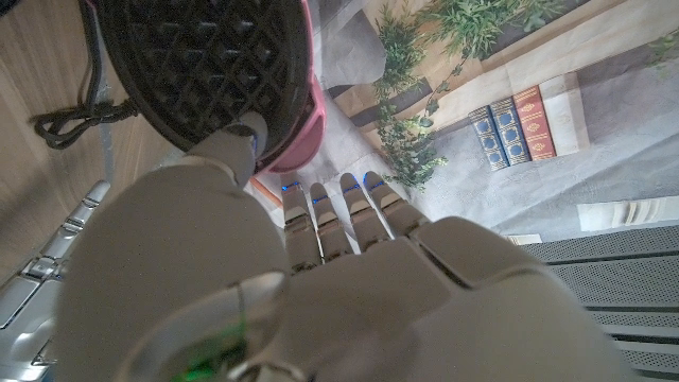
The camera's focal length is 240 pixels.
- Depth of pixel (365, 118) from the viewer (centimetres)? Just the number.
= 51.1
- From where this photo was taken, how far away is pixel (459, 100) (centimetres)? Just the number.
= 40.5
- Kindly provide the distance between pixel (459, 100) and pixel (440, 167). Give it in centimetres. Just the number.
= 14.6
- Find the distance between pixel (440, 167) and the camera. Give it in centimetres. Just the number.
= 51.6
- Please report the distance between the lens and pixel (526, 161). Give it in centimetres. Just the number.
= 45.0
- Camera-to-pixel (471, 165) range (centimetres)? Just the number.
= 49.4
